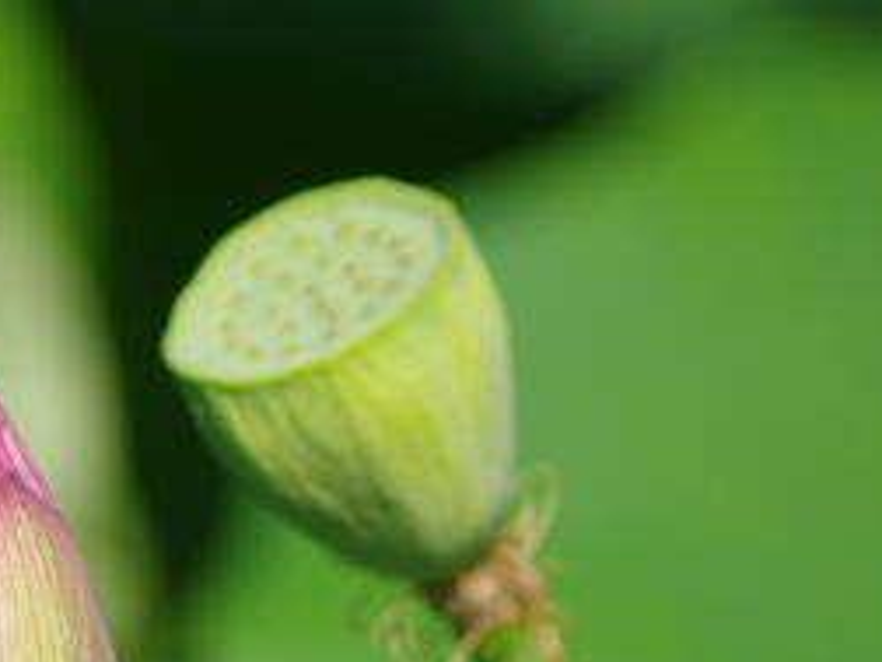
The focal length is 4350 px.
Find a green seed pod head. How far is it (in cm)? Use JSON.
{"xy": [358, 373], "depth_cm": 66.8}
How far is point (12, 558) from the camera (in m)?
0.61
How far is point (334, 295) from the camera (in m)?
0.68
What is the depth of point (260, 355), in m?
0.67
